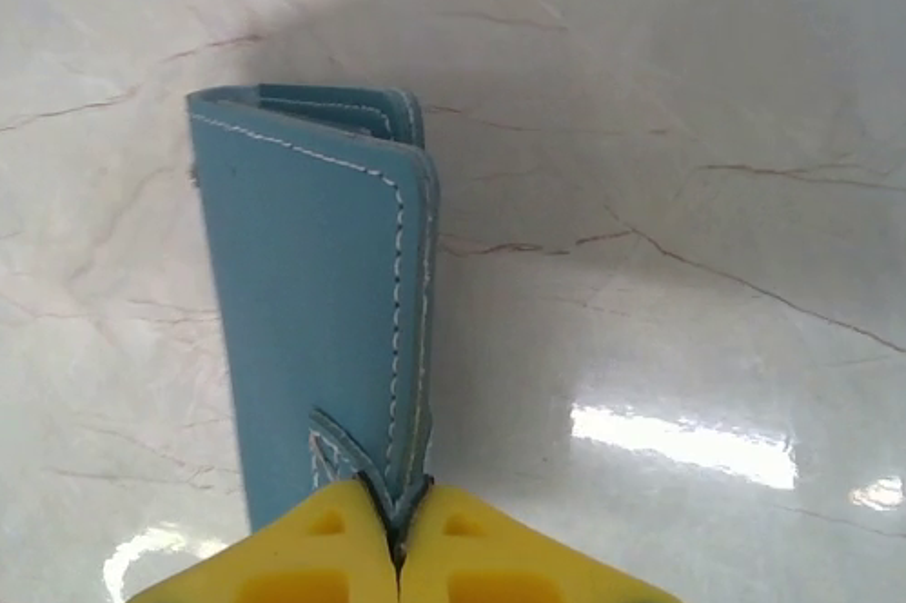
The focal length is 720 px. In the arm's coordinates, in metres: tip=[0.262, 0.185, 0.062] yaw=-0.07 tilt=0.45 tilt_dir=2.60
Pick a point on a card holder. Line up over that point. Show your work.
Card holder: at (324, 278)
Where the gripper would land: (506, 373)
Gap right in the image ≈ -0.014 m
Gap up in the image ≈ 0.031 m
Image right, in the arm's axes = (cos(yaw), sin(yaw)) = (cos(-0.07), sin(-0.07)) = (0.998, -0.070)
Image up, in the arm's axes = (-sin(yaw), cos(yaw)) = (0.070, 0.998)
Move = gap right * image right + gap up * image up = -0.014 * (0.998, -0.070) + 0.031 * (0.070, 0.998) = (-0.012, 0.032) m
Target = tip + move = (0.262, 0.185) + (-0.012, 0.032) = (0.250, 0.217) m
Length of the move = sqrt((-0.012)^2 + 0.032^2) = 0.034 m
Lined up already (within 0.02 m)? 0.034 >= 0.02, so no
